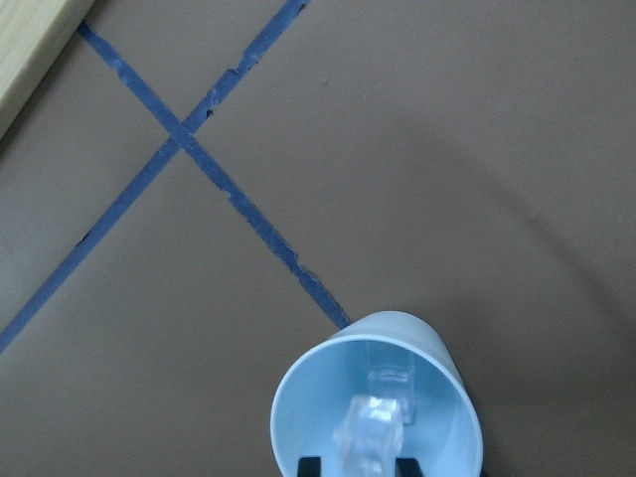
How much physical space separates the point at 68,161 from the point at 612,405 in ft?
1.092

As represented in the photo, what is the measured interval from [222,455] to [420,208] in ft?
0.623

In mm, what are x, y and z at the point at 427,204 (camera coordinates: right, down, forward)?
(55, -17, 234)

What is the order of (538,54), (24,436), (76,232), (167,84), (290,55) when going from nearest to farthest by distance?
(538,54)
(290,55)
(167,84)
(76,232)
(24,436)

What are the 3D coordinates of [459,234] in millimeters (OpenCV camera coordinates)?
(71, -2, 231)

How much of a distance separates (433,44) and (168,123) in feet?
0.503

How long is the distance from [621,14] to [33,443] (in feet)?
1.407

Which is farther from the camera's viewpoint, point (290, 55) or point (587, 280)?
point (290, 55)

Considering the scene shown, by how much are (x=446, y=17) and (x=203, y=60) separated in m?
0.133

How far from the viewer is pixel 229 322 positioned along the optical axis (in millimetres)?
270

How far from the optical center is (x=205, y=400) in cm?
27.9

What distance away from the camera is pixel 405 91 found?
0.232 meters

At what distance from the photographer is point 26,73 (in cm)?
27.7

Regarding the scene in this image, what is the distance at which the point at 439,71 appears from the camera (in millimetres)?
227

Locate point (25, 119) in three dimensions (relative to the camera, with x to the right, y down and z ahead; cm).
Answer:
(-19.0, -7.6, 29.5)

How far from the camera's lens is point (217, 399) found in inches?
10.88

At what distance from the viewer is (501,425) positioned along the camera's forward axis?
0.767 feet

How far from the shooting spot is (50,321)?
0.304m

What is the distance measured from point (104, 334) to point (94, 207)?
0.267ft

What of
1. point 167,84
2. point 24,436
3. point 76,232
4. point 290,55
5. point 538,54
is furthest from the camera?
point 24,436

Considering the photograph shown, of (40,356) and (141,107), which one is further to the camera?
(40,356)

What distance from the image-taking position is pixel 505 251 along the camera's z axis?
8.91 inches
